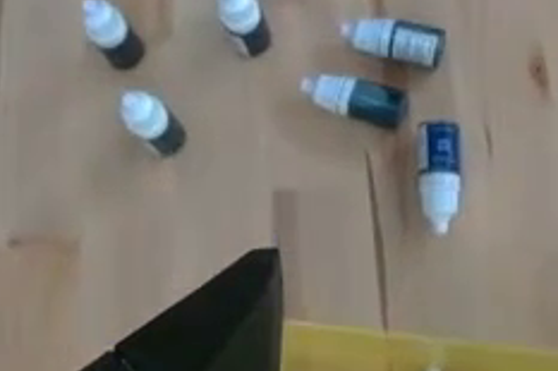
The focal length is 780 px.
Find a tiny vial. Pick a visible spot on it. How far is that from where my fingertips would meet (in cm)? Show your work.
Where the fingertips would meet: pixel (444, 290), depth: about 10.9 cm
Tiny vial: pixel (355, 99), depth: about 34.5 cm
Forward = object depth - fingertip depth = 34.5 - 10.9 = 23.6 cm
Right of the fingertips: about -1.6 cm
Down from the fingertips: about -4.4 cm
Distance = sqrt(forward^2 + right^2 + down^2) = sqrt(23.6^2 + (-1.6)^2 + (-4.4)^2) = 24.1 cm
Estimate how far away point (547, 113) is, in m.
0.355
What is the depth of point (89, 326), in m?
0.337
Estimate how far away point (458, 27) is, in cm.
37.2
